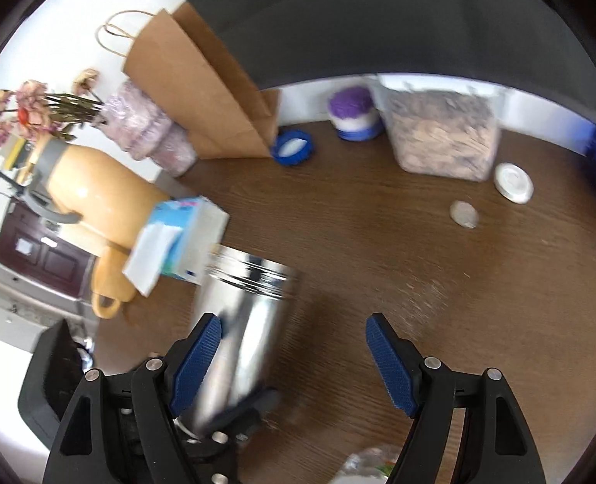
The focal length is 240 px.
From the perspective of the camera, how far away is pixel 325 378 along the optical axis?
172mm

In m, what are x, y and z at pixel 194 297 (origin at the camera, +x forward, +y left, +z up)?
(0.280, 0.133, -0.071)

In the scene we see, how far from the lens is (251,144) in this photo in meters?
0.313

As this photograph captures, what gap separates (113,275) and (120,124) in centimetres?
27.3

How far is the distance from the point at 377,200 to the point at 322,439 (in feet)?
0.733

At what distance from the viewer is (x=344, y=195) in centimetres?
23.8

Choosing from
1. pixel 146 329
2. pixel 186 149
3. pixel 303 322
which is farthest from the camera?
pixel 186 149

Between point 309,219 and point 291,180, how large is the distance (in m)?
0.066

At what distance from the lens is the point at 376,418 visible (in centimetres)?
13.9

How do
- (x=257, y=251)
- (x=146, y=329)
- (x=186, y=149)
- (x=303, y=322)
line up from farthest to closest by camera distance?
(x=186, y=149), (x=146, y=329), (x=257, y=251), (x=303, y=322)

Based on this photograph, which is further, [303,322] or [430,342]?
[303,322]

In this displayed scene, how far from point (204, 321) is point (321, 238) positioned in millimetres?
152

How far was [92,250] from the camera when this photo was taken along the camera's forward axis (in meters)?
0.351

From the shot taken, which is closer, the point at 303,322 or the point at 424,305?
the point at 424,305

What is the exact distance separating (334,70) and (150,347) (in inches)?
15.89

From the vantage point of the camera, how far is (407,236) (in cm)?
19.0

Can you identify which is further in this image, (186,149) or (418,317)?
(186,149)

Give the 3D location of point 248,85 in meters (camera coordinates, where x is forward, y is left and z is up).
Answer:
(0.250, 0.062, 0.201)

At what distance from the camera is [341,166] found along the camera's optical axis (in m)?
0.256

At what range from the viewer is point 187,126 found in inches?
14.02

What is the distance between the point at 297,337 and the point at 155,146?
42.2 centimetres

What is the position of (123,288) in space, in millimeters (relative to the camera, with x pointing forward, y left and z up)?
(348, 324, -83)

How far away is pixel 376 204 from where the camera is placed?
0.217 m
